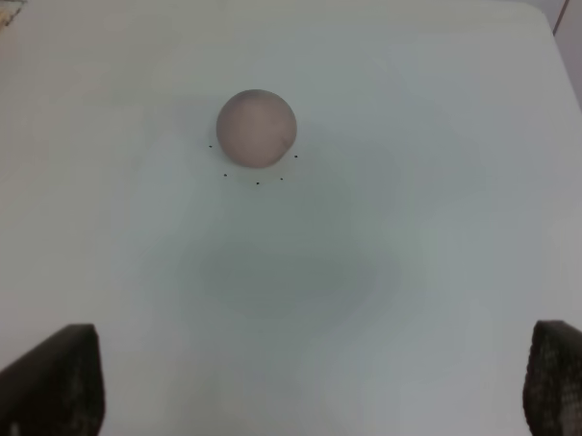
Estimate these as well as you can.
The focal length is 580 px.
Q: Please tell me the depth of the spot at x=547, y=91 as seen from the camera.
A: Close to 59.8 cm.
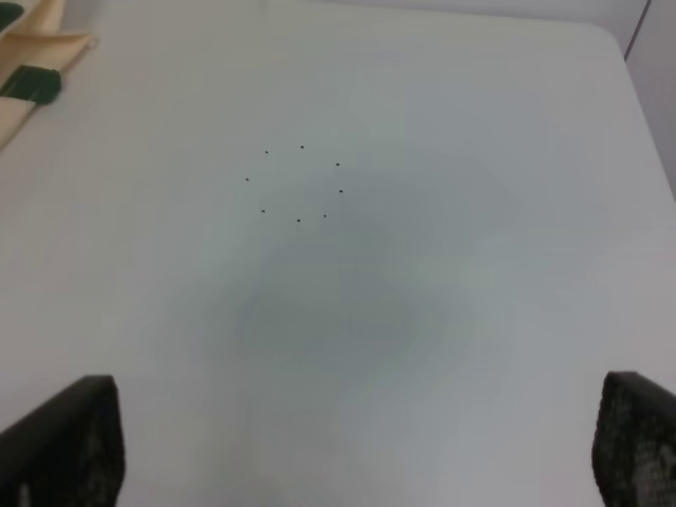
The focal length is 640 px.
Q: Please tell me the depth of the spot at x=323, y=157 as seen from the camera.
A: Close to 55.3 cm.
